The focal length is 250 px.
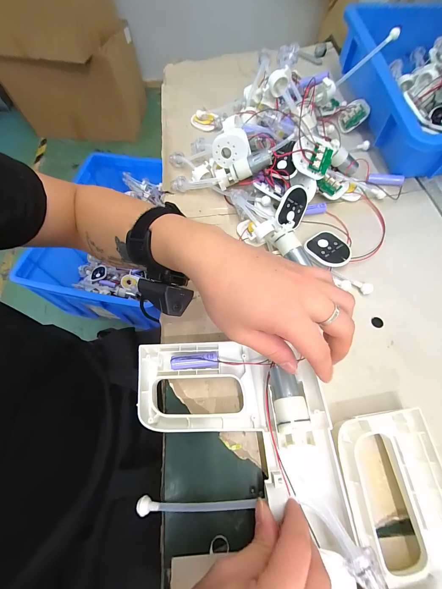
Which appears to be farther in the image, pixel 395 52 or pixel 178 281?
pixel 395 52

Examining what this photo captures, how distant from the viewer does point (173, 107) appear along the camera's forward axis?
1.869ft

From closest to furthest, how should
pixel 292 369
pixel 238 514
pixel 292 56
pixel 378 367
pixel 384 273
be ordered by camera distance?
pixel 292 369
pixel 238 514
pixel 378 367
pixel 384 273
pixel 292 56

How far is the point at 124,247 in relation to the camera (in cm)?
25.8

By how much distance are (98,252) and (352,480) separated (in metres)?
0.342

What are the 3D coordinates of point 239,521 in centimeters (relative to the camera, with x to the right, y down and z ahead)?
(1.7, 20.6, 23.0)

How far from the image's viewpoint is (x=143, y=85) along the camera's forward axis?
2.000 m

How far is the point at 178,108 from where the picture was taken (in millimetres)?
569

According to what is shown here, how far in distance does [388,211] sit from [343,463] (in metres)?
0.348

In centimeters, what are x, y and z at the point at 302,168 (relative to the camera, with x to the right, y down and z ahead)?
(11.4, -17.6, 35.4)

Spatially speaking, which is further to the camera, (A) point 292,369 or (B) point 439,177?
(B) point 439,177

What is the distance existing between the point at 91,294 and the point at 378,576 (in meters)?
0.676

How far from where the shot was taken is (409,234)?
1.184ft

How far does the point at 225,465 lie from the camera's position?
0.250 metres

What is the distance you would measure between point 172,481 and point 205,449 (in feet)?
0.132

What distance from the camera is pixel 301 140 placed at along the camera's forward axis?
34.3 centimetres

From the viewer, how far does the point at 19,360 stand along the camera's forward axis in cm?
20.7

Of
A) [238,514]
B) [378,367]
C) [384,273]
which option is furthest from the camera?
[384,273]

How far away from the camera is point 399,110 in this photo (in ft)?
1.219

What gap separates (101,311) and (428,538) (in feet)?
2.695

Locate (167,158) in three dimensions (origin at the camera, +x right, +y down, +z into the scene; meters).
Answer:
(-0.095, -0.243, 0.450)

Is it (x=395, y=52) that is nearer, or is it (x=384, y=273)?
(x=384, y=273)

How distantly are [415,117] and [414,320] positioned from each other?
306mm
